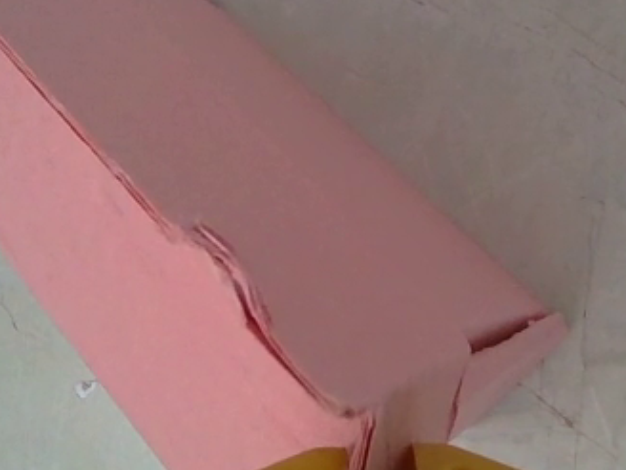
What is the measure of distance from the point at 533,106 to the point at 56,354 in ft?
0.60

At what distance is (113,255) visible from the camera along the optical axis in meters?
0.13

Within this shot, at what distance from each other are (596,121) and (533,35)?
30 millimetres

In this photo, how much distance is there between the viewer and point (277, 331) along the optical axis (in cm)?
8.0

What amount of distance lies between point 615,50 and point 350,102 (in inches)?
3.01

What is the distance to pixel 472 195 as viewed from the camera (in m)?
0.21

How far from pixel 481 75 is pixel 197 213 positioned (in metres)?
0.14

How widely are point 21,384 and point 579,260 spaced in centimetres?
19.8

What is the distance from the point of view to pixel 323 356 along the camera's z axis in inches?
3.21

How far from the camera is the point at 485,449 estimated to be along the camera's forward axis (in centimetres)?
20.3

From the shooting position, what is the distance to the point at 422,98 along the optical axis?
0.701ft

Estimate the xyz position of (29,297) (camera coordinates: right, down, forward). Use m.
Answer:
(-0.101, 0.022, 0.276)

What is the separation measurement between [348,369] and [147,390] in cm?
5.8

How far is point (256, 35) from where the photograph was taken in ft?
0.78

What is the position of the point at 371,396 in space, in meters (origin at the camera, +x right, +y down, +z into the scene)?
(0.006, 0.017, 0.080)

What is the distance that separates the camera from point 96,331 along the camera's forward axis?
5.32 inches

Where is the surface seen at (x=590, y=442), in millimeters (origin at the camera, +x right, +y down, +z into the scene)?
(72, 53, 191)

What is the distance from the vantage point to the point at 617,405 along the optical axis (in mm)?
188
